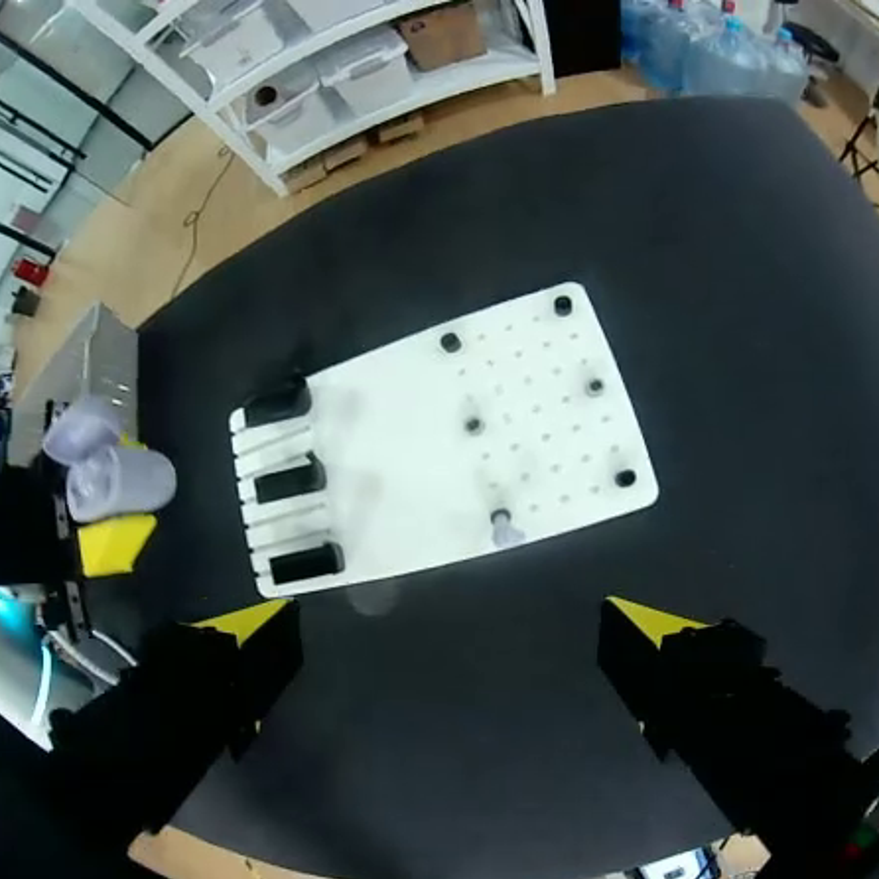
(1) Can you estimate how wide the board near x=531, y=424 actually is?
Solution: About 0.158 meters across.
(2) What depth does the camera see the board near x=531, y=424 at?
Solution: Close to 0.260 meters.
